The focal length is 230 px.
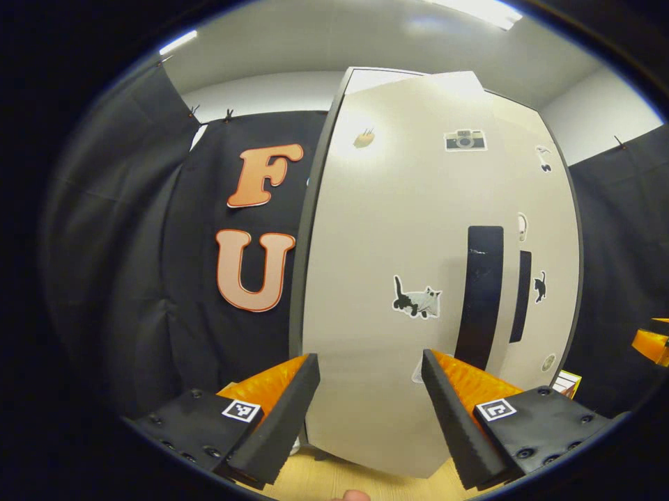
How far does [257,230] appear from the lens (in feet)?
2.581

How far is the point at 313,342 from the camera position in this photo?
0.915ft

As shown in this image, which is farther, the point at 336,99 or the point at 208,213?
the point at 208,213

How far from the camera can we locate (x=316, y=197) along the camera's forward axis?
317 mm

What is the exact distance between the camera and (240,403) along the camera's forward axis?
0.074m

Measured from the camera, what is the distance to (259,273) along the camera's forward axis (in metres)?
0.769

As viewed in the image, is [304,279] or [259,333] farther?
[259,333]

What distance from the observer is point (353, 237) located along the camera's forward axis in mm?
283

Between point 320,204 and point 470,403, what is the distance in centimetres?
30.2

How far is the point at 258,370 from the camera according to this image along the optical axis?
2.531ft

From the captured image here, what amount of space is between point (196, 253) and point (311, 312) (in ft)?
2.405

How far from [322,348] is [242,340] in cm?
66.4

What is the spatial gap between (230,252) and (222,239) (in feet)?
0.232

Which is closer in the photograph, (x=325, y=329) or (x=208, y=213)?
(x=325, y=329)

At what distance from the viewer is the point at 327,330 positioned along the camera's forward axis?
0.275 meters

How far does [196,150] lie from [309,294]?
1.042 meters

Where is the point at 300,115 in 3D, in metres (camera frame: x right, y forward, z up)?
(-0.196, 0.894, 0.741)

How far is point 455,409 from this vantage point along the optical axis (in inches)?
2.52

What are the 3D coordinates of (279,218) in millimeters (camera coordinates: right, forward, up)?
(-205, 795, 130)

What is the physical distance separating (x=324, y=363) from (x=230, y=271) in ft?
2.069

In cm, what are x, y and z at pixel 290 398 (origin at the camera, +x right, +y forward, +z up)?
(-2.6, 9.0, -8.5)
